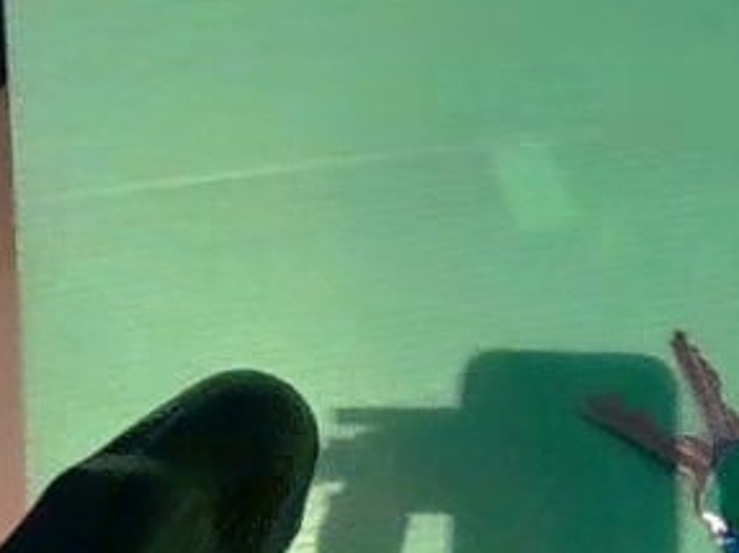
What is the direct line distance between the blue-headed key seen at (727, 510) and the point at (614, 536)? 2.6 cm
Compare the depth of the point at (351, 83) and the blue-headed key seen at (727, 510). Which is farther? the point at (351, 83)
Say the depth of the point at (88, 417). 23.7 cm
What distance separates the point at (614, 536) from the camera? 22.2 cm
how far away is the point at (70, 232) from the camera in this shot 25.5 cm
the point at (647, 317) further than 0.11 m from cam yes
